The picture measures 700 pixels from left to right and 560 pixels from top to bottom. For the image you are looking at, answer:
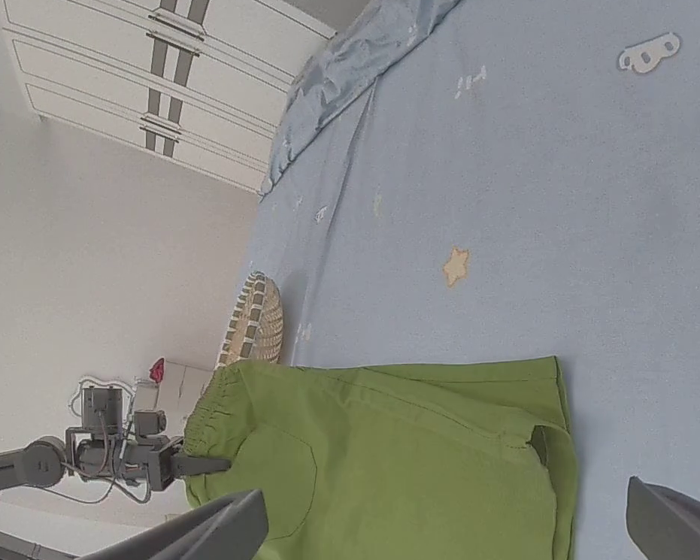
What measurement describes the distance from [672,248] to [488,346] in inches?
5.80

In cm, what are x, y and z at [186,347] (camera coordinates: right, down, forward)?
(-141.2, 55.5, 327.7)

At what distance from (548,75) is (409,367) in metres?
0.30

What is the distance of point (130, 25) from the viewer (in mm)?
1405

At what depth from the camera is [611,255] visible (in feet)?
0.67

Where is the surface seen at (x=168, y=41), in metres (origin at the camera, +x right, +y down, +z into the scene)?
(-0.795, -0.986, 1.478)

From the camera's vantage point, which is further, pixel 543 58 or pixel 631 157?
pixel 543 58

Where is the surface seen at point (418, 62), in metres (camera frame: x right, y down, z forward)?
(0.098, -0.356, 0.585)

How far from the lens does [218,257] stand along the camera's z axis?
3059 millimetres

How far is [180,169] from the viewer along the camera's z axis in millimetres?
2648

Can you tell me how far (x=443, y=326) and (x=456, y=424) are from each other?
3.74 inches

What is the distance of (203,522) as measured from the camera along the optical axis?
0.07 meters

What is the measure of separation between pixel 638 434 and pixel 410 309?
24.9cm

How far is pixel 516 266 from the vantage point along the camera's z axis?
0.28m

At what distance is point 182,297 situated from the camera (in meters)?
3.10

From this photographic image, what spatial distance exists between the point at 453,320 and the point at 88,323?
11.260 ft

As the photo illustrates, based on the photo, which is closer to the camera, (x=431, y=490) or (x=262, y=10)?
(x=431, y=490)

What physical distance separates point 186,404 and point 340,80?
316.8 centimetres

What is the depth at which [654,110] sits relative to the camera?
198 millimetres

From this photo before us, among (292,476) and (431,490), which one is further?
(292,476)

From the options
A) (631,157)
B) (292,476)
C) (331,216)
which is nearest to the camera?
(631,157)

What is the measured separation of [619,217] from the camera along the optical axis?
0.20 metres

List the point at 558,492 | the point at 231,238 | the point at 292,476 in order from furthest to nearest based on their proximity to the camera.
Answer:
the point at 231,238
the point at 292,476
the point at 558,492
